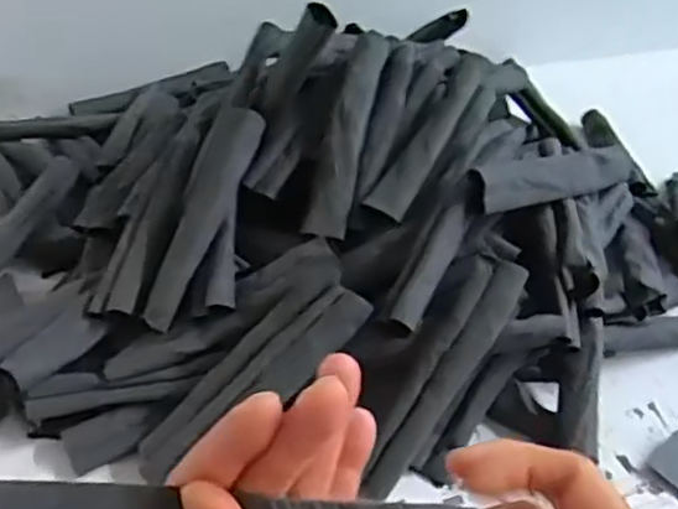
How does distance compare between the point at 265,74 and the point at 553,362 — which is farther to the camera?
the point at 265,74

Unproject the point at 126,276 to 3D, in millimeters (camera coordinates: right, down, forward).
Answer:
(-160, 18, 598)

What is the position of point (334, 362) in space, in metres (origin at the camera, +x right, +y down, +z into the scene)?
(-0.001, 0.037, 0.262)

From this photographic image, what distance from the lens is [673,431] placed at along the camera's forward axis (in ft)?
1.880

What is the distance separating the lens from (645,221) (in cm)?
78.7

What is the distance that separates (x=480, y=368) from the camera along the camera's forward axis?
1.776 feet

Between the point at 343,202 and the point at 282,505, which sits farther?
the point at 343,202

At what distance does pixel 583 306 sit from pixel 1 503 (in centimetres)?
45.1

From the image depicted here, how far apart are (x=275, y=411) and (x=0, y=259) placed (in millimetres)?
529

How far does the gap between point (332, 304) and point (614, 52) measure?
3.837 ft

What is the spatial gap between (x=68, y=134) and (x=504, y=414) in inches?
22.32

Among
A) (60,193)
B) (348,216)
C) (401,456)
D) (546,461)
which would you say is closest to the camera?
(546,461)

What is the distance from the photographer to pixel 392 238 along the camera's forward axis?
581 mm

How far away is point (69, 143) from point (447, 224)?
1.508 ft

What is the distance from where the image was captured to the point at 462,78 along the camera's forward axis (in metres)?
0.665

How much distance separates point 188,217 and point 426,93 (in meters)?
0.226

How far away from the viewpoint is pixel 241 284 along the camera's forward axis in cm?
59.1

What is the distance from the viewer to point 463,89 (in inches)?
25.77

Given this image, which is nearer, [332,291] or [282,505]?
[282,505]

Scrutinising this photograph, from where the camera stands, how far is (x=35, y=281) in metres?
0.697

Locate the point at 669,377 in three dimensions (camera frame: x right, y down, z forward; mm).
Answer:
(279, 103, 626)

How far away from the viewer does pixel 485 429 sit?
1.894 feet

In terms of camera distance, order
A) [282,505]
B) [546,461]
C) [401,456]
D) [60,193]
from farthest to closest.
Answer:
[60,193]
[401,456]
[546,461]
[282,505]
